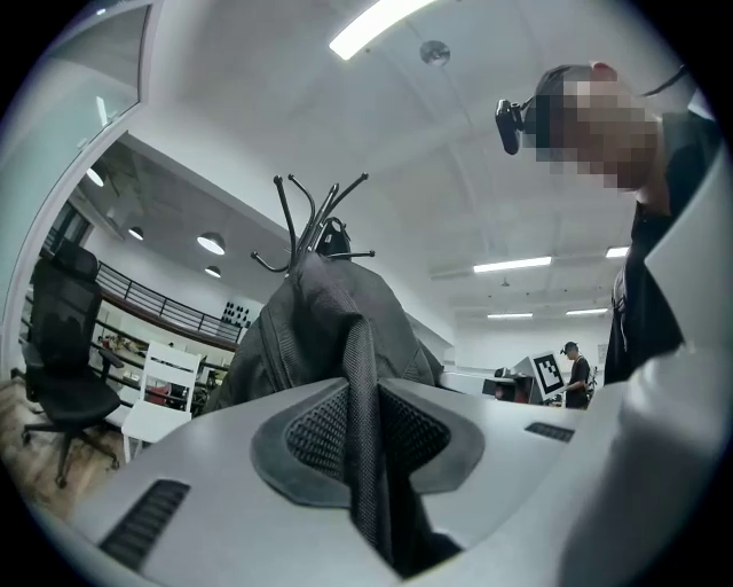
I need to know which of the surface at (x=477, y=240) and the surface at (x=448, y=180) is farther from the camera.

The surface at (x=477, y=240).

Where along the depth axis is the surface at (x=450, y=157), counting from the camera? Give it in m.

1.87 meters.

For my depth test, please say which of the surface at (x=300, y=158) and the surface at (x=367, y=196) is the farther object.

The surface at (x=367, y=196).

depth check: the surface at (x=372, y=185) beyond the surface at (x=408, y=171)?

Yes.

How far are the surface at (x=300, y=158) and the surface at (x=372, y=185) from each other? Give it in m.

1.24 meters.

